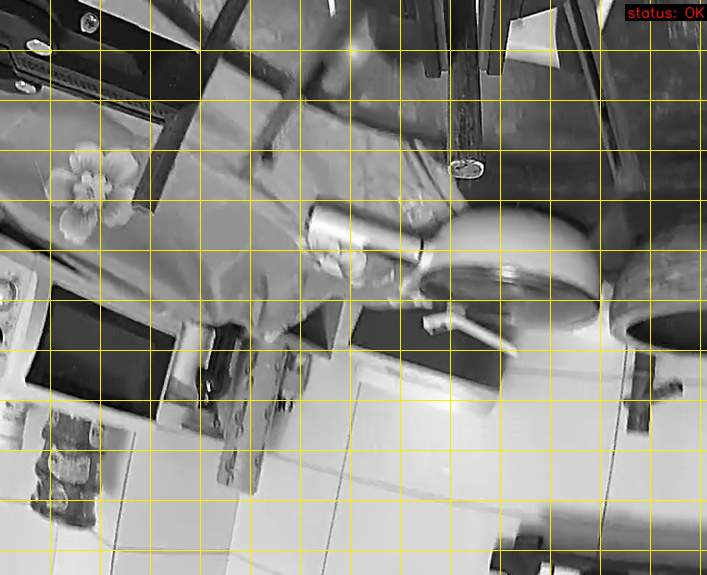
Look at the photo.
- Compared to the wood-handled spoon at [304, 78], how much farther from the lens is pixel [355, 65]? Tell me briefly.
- 303 millimetres behind.
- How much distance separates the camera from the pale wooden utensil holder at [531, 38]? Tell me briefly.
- 294 millimetres, roughly.
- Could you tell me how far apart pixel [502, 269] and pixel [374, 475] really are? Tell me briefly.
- About 699 millimetres.
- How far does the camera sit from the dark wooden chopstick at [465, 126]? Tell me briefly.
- 119 millimetres, roughly.
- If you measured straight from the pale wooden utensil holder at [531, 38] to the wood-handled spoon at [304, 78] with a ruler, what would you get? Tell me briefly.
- Roughly 129 millimetres in a straight line.
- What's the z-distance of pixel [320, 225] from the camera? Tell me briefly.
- Approximately 870 millimetres.
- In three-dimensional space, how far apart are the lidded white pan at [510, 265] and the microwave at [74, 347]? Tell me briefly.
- Just about 767 millimetres.
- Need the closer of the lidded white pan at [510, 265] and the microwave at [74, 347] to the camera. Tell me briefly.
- The lidded white pan is closest.
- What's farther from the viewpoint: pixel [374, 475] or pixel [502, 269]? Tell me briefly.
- Pixel [374, 475], I'd say.
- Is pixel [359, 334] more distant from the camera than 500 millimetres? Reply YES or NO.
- YES
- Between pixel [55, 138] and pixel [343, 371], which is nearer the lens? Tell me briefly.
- Pixel [55, 138] is closer.
